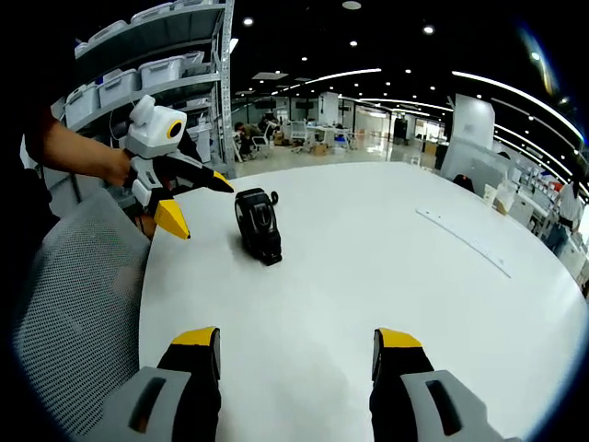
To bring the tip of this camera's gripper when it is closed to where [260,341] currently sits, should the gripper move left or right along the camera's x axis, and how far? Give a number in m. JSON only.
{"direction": "left", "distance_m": 0.039}

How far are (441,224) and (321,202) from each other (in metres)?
0.289

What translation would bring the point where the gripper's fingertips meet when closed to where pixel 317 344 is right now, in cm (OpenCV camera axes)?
(1.6, 4.4, 4.1)

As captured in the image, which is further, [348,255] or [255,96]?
[255,96]

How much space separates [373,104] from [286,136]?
3.080 meters

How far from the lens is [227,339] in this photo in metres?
0.168

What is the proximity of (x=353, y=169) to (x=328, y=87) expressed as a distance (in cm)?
591.3

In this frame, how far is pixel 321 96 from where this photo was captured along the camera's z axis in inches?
185.63

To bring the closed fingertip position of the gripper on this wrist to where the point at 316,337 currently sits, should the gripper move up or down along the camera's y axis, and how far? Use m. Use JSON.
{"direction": "down", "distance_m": 0.039}

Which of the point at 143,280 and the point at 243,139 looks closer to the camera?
the point at 143,280

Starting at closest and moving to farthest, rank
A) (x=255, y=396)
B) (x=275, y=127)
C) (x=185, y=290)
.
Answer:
(x=255, y=396)
(x=185, y=290)
(x=275, y=127)

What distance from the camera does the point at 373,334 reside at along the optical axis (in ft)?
0.561

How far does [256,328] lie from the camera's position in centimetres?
18.2

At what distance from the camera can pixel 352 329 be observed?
179 millimetres

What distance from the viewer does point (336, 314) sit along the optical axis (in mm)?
196

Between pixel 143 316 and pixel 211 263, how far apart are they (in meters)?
0.130

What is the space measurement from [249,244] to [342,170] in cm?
52.1

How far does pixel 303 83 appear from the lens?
4550 mm

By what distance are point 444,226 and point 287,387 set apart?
17.20 inches

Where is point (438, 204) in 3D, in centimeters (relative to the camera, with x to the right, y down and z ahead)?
(41.1, -8.9, 45.2)

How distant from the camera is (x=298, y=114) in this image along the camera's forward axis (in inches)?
200.71

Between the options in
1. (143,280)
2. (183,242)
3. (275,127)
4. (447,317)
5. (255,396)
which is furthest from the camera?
(275,127)

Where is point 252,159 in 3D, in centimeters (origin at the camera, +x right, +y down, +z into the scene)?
(-95.0, -162.6, 389.6)

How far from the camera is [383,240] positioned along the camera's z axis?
308mm

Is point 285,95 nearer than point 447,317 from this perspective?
No

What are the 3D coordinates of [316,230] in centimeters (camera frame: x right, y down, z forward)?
(3.3, -0.8, 33.3)

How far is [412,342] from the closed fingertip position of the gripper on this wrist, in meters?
0.075
